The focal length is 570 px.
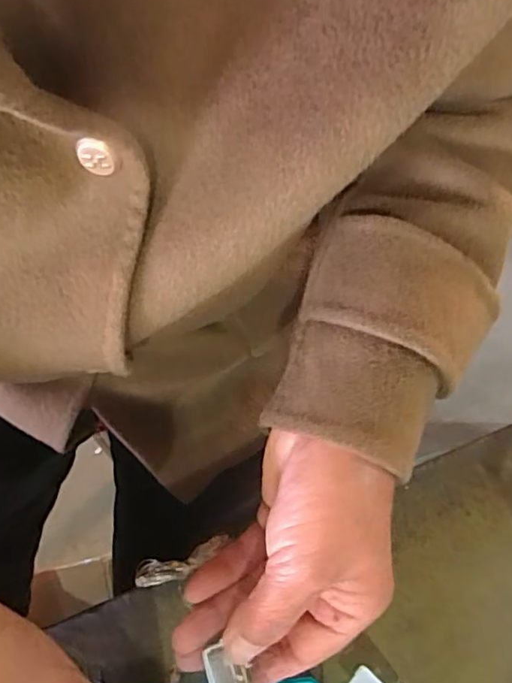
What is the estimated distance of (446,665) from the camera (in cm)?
28.4

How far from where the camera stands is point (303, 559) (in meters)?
0.223

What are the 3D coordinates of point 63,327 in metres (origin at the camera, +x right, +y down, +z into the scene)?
(-0.080, -0.005, 0.238)

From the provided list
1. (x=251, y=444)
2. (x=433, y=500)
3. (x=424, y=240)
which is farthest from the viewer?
(x=251, y=444)

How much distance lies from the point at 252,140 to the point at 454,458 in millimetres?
209

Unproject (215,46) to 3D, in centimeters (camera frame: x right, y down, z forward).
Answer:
(-1.3, -9.4, 19.2)

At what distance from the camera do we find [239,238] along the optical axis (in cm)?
21.1

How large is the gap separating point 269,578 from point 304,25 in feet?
0.652

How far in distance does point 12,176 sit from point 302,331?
0.138 metres

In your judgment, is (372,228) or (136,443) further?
(136,443)

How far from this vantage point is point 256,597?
233mm

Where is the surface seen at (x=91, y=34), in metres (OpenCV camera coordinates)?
(-0.050, -0.093, 0.181)

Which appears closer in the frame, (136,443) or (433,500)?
(433,500)

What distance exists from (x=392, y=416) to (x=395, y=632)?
135 mm

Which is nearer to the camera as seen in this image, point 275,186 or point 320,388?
point 275,186

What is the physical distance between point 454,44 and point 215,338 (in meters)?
0.227

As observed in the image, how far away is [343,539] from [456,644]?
0.402ft

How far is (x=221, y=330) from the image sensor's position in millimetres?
364

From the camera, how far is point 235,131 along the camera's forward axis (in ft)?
0.670

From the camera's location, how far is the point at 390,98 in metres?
0.181

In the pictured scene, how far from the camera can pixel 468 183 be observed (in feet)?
0.861

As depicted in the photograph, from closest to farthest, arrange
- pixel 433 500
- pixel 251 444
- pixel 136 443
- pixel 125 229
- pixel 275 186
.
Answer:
1. pixel 275 186
2. pixel 125 229
3. pixel 433 500
4. pixel 136 443
5. pixel 251 444

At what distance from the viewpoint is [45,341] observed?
242 millimetres
